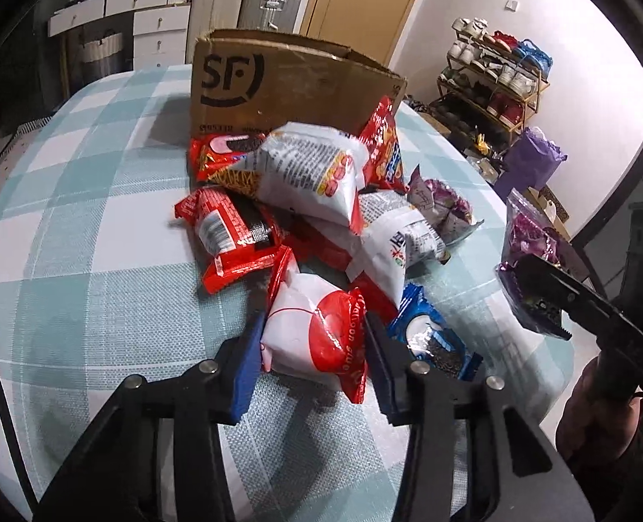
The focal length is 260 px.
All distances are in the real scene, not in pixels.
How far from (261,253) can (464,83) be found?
2.17 meters

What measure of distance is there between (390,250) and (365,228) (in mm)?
24

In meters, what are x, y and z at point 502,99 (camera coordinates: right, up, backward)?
(1.253, 1.081, -1.198)

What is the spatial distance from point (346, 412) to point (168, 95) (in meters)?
0.50

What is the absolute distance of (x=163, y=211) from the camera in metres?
0.20

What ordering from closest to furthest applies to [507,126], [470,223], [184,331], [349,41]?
[184,331], [470,223], [507,126], [349,41]

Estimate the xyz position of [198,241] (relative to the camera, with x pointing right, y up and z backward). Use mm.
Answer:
(-98, 15, -190)

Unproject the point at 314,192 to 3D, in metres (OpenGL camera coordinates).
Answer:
(-0.004, 0.042, -0.156)

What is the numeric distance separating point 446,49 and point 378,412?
2771 mm

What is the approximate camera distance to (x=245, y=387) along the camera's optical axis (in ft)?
0.26

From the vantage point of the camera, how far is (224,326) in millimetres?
160

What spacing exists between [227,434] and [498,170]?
4.948ft

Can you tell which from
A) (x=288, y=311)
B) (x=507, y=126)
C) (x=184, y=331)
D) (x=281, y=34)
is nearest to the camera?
(x=288, y=311)

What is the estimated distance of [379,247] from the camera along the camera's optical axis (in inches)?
6.73

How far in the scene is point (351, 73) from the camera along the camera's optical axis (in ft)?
0.72

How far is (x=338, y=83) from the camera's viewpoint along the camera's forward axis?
0.23 m

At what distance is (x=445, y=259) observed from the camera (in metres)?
0.22

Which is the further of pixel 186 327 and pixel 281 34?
pixel 281 34

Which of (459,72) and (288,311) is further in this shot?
(459,72)

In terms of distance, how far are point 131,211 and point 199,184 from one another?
72 mm

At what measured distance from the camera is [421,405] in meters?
0.06

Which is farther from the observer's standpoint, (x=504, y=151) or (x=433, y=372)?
(x=504, y=151)

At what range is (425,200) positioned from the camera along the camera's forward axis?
229mm
